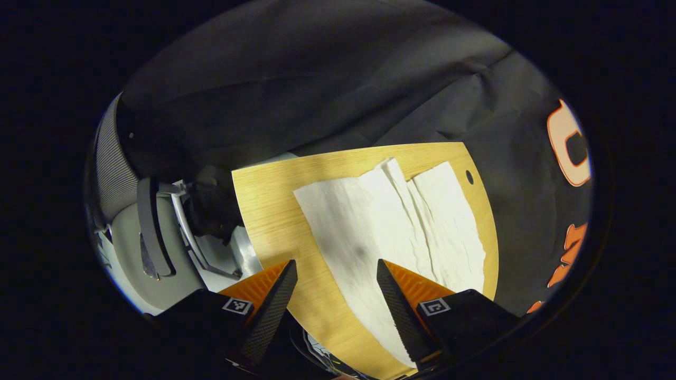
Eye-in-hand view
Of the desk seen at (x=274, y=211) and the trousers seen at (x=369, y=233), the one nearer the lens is the desk.
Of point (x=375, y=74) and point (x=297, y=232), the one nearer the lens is point (x=297, y=232).
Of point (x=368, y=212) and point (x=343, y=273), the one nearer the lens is point (x=343, y=273).
